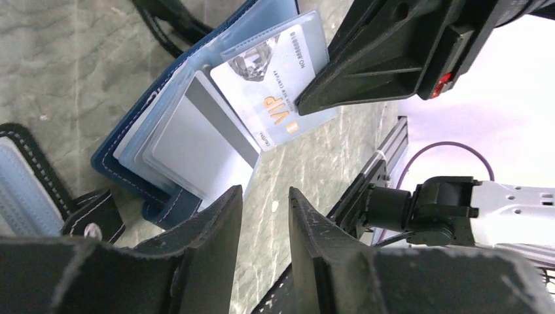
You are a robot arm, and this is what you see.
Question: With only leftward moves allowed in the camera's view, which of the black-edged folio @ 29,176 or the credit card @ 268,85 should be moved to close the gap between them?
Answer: the credit card

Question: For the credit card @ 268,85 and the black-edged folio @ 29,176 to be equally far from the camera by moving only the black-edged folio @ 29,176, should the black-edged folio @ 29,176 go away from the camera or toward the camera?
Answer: away from the camera

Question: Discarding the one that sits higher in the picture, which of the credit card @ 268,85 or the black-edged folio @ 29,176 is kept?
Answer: the black-edged folio

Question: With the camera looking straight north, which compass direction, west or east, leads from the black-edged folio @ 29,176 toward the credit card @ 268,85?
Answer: east

